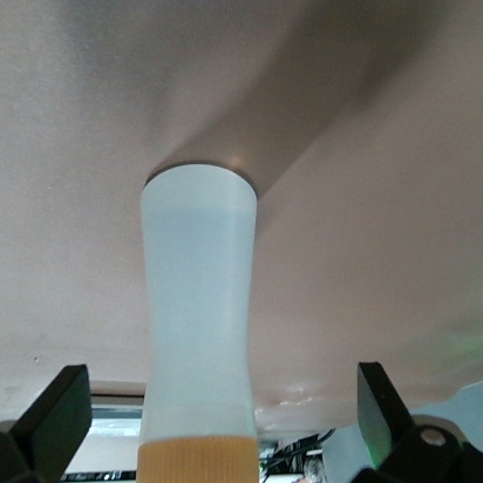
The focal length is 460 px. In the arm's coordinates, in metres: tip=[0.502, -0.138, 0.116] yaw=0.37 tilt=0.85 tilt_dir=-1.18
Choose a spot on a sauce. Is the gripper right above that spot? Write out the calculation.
Sauce: pixel (197, 332)
Going straight down, the gripper lands at: (223, 126)
Error right in the picture ~ -0.015 m
Error up in the picture ~ -0.045 m
Picture right, in the arm's axes = (cos(yaw), sin(yaw)) = (cos(0.37), sin(0.37)) = (0.932, 0.362)
Picture up, in the arm's axes = (-sin(yaw), cos(yaw)) = (-0.362, 0.932)
Move = error right * picture right + error up * picture up = -0.015 * (0.932, 0.362) + (-0.045) * (-0.362, 0.932) = (0.002, -0.047) m
Target = tip + move = (0.502, -0.138) + (0.002, -0.047) = (0.504, -0.185) m
Length of the move = sqrt(0.002**2 + (-0.047)**2) = 0.047 m
Lined up (within 0.02 m)? 0.047 >= 0.02, so no
